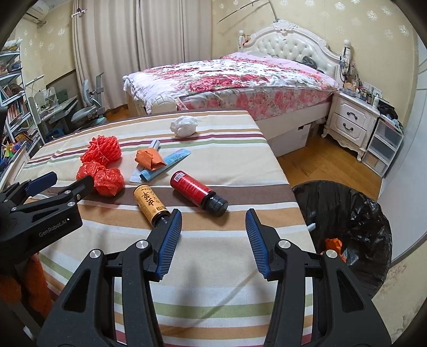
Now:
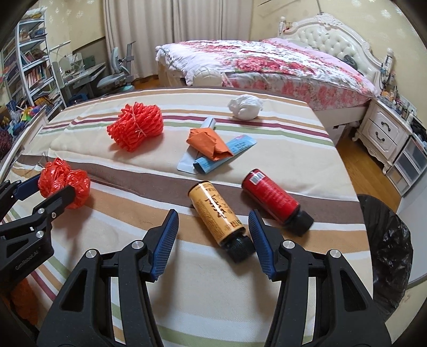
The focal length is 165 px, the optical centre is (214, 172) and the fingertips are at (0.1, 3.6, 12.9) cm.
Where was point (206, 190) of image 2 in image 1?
[142, 190]
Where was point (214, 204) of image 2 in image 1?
[146, 197]
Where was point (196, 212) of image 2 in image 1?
[139, 207]
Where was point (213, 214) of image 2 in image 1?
[146, 204]
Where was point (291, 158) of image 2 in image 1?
[218, 160]
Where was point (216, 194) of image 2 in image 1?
[149, 192]
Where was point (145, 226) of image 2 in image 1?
[109, 222]
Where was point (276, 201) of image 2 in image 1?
[192, 191]
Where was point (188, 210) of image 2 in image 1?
[136, 207]
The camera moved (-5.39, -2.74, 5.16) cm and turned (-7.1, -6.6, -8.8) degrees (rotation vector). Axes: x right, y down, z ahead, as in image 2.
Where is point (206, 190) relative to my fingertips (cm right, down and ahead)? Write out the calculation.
Match in image 1: (142, 190)
Lens distortion: too large to triangulate
Depth by eye ≈ 12.9 cm
Right of the camera = (x - centre x) · depth / focal length = (206 - 214) · 12.9 / 165 = -0.6 cm
Down from the camera = (y - centre y) · depth / focal length = (190 - 172) · 12.9 / 165 = 1.4 cm
From the fingertips = (right, down, depth) - fingertips = (-0.6, 1.4, 12.9) - (0.1, 3.6, 12.9) = (-0.7, -2.2, 0.0) cm
Is that point where the fingertips would close? no
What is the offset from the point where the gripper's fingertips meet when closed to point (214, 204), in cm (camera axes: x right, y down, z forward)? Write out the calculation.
Match in image 1: (146, 197)
Lens distortion: too large to triangulate
Depth by eye ≈ 12.1 cm
Right of the camera = (x - centre x) · depth / focal length = (214 - 214) · 12.1 / 165 = 0.0 cm
Down from the camera = (y - centre y) · depth / focal length = (204 - 172) · 12.1 / 165 = 2.3 cm
From the fingertips = (right, down, depth) - fingertips = (0.0, 2.3, 12.1) - (0.1, 3.6, 12.9) = (-0.1, -1.3, -0.8) cm
Is that point where the fingertips would close? maybe
